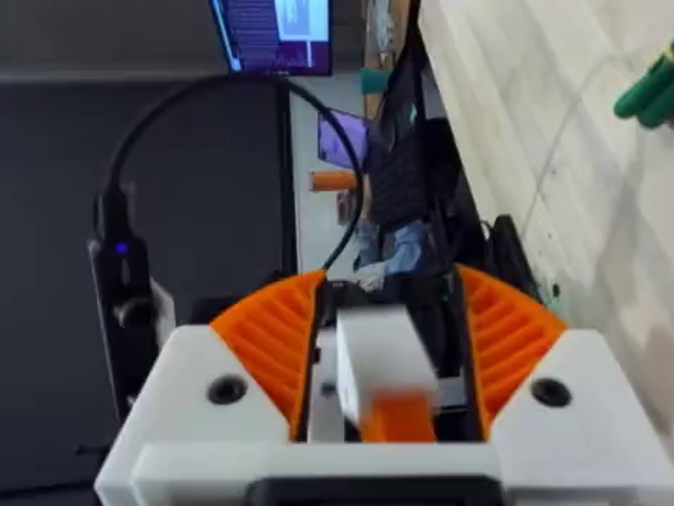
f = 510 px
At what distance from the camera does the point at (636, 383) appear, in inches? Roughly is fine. 11 in.
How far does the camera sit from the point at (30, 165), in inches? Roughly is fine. 68 in.
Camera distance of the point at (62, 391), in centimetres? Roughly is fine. 155 cm.
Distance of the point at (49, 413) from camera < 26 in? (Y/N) N.
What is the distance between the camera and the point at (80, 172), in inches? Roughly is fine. 68 in.
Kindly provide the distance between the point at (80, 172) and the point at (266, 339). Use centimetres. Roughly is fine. 181 cm.
